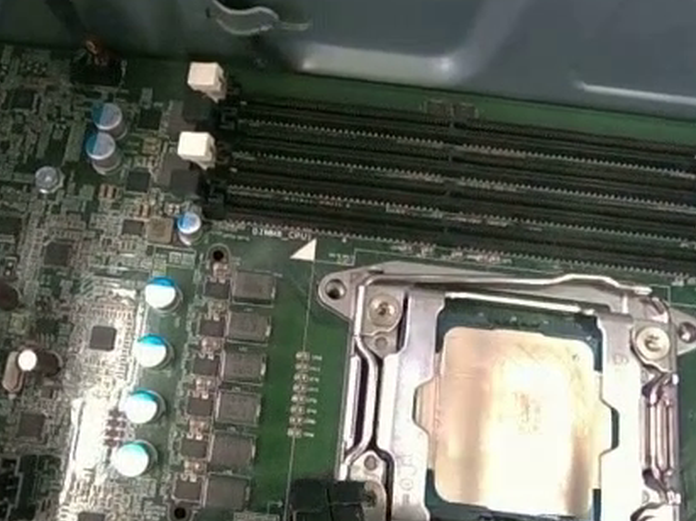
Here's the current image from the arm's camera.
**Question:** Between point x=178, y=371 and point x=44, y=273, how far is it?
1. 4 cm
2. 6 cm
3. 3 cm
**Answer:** 1.

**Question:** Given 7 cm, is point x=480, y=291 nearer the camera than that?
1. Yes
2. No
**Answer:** 2.

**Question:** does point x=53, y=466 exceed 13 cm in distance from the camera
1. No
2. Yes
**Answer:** 2.

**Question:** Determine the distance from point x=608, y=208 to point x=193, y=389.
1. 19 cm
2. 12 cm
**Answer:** 2.

